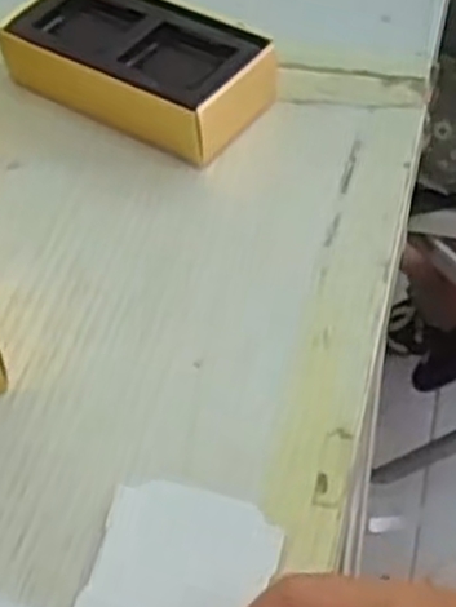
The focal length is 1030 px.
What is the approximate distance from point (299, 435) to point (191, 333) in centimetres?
5.6

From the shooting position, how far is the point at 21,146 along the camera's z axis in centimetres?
43.7

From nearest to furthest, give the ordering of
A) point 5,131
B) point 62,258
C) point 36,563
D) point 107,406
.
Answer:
1. point 36,563
2. point 107,406
3. point 62,258
4. point 5,131

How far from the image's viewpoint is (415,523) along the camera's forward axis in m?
1.114

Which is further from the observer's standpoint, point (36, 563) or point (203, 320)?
point (203, 320)

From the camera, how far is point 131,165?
0.426m

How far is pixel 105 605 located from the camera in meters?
0.302

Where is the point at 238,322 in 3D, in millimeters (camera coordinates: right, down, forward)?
(3, 6, 371)

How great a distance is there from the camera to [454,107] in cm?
76.6

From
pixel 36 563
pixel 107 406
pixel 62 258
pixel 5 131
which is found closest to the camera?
pixel 36 563

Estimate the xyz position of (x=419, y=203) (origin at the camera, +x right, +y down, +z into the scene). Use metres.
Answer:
(0.150, -0.080, 0.817)

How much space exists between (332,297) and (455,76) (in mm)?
446

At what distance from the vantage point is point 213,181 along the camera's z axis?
0.415 m

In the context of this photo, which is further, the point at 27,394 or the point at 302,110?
the point at 302,110

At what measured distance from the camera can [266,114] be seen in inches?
17.41

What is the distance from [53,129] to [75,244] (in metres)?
0.071

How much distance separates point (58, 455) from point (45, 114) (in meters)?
0.177

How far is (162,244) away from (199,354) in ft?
0.177

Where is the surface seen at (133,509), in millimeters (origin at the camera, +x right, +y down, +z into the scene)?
(-29, 61, 318)

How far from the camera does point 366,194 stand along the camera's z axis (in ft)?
1.337

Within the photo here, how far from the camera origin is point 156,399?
1.146ft

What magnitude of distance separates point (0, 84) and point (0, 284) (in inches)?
4.84

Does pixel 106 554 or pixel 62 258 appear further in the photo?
pixel 62 258
